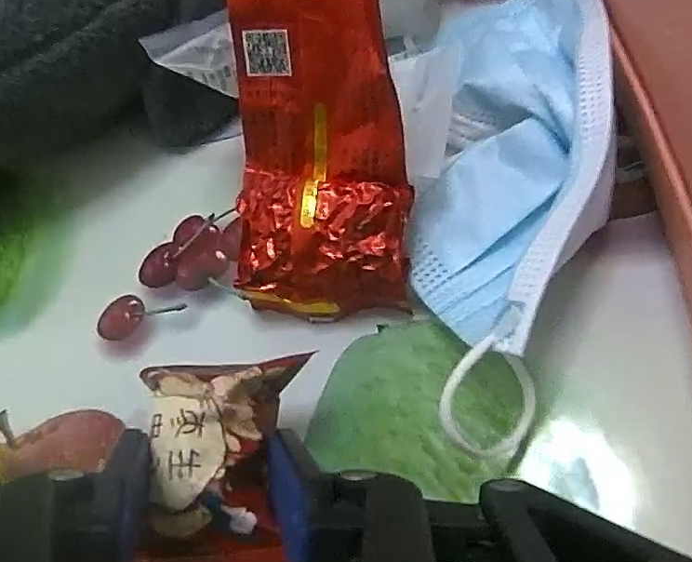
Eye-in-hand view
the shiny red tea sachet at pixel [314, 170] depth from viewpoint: 0.208 m
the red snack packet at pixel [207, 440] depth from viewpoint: 0.134 m
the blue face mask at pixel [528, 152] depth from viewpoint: 0.204 m
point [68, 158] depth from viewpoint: 0.291 m
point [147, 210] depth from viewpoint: 0.262 m
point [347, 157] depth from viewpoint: 0.201 m
